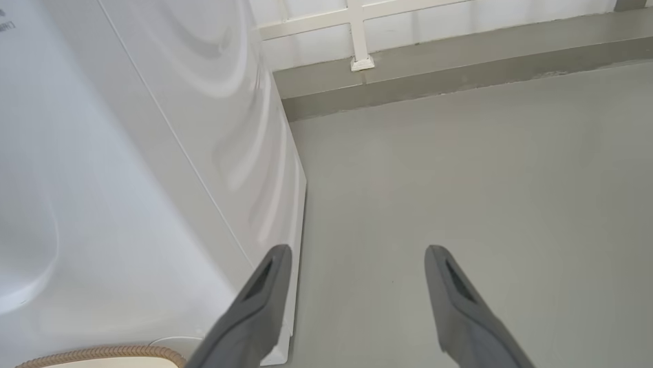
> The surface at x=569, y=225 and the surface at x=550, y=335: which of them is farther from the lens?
surface at x=569, y=225
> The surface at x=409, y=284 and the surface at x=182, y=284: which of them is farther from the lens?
surface at x=409, y=284
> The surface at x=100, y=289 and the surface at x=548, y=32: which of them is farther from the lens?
surface at x=548, y=32
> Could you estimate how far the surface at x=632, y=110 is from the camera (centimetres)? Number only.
70.5
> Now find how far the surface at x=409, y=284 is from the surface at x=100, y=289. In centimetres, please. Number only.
40.2
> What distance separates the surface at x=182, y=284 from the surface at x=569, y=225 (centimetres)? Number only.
58.0
